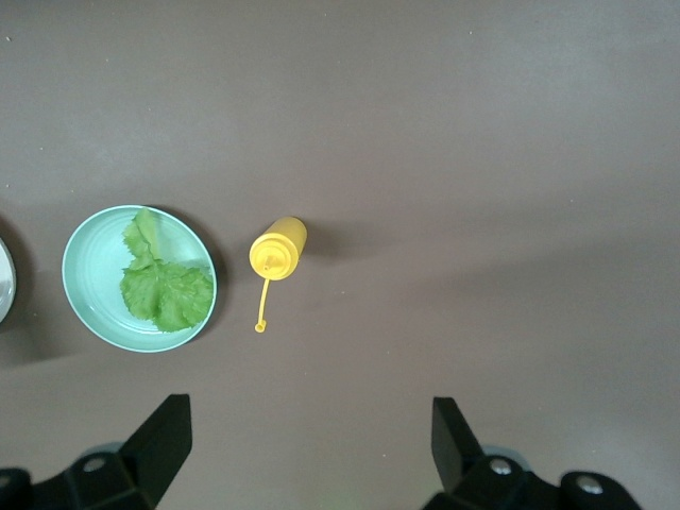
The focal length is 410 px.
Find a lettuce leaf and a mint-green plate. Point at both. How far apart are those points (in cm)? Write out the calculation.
Lettuce leaf: pixel (168, 294), depth ≈ 54.2 cm
Mint-green plate: pixel (96, 260), depth ≈ 54.3 cm
Offset in the image plane ≈ 10.7 cm
Depth offset = 54.3 - 54.2 = 0.1 cm
Straight-line distance = √(offset in the image plane² + depth offset²) = √(10.7² + 0.1²) = 10.7 cm
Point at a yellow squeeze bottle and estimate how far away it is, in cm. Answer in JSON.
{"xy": [277, 249], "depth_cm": 39.4}
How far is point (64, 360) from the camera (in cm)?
58.5
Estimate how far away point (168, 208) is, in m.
0.534
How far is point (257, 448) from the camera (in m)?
0.617
